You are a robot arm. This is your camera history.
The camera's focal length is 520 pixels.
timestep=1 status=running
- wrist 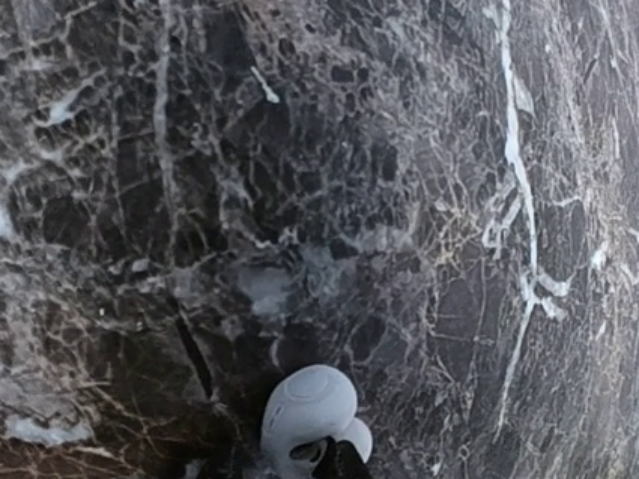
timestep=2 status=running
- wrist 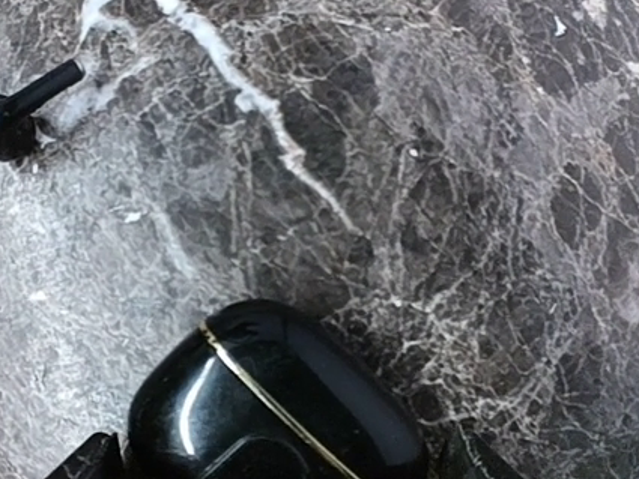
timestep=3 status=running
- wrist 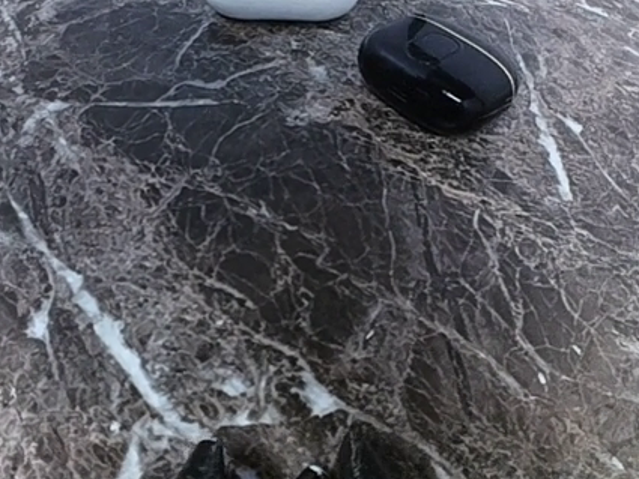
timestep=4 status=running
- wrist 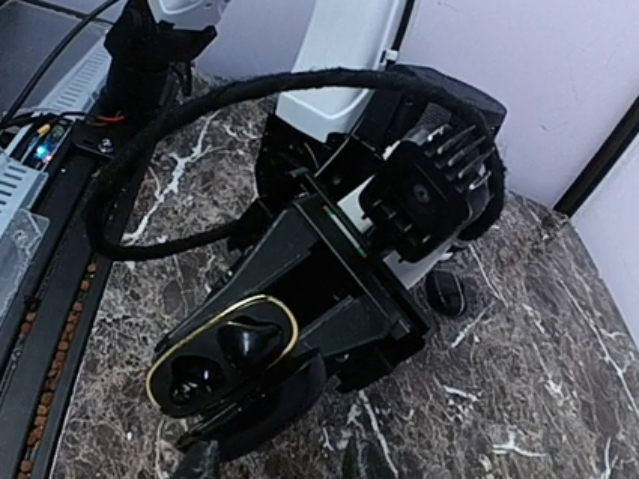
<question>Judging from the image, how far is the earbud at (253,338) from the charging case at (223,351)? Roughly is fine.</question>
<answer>About 0.01 metres apart.</answer>
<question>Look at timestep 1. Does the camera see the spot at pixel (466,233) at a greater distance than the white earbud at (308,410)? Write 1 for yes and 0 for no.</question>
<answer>1</answer>
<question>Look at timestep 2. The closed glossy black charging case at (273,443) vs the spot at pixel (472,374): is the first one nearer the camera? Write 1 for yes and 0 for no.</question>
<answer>1</answer>
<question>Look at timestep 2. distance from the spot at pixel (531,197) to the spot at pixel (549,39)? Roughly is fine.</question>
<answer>The distance is about 0.04 metres.</answer>
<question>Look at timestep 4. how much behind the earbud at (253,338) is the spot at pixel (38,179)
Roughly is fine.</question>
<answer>Roughly 0.24 metres farther from the camera.</answer>
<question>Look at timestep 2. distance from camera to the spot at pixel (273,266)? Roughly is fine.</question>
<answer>It's about 0.11 metres away.</answer>
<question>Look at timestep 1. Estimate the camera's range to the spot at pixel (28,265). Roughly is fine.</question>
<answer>Somewhere near 0.07 metres.</answer>
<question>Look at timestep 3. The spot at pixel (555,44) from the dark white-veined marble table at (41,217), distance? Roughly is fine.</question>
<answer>The distance is about 0.22 metres.</answer>
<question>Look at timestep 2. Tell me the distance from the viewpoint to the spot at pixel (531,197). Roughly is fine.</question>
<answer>It's roughly 0.11 metres from the lens.</answer>
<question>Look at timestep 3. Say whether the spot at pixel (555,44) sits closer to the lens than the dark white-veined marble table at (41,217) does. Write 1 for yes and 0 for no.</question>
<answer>0</answer>
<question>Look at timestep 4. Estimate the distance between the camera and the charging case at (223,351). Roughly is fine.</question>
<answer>Close to 0.15 metres.</answer>
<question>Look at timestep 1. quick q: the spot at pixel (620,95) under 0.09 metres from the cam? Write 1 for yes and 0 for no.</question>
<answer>0</answer>
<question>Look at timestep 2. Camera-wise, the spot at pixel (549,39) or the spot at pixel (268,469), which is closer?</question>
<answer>The spot at pixel (268,469) sits closer.</answer>
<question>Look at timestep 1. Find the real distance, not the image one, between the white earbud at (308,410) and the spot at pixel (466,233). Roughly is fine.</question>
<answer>Best guess: 0.06 metres.</answer>
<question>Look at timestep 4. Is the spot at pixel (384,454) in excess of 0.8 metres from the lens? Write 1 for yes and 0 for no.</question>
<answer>0</answer>
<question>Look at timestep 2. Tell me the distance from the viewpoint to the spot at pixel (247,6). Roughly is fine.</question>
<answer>0.12 metres.</answer>
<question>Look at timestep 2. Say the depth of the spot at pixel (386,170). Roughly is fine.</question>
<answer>Looks like 0.11 metres.</answer>
